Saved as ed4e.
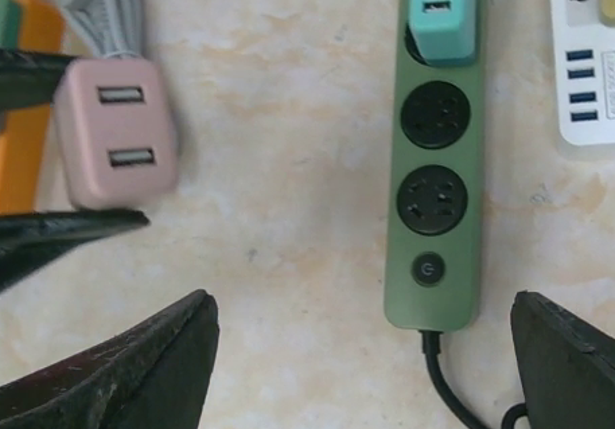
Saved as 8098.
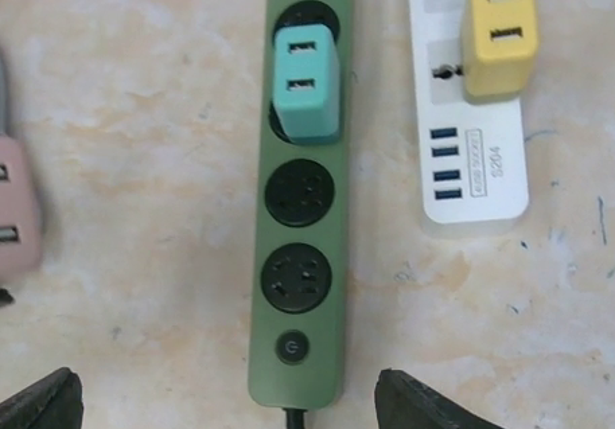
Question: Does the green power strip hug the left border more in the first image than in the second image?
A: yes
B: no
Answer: B

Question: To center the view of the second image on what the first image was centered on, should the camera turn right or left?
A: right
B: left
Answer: B

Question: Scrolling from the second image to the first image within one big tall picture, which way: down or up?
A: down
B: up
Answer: A

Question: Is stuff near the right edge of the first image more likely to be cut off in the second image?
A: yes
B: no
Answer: B

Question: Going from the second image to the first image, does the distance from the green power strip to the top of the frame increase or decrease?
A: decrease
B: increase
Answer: A

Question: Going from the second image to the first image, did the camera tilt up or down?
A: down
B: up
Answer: A

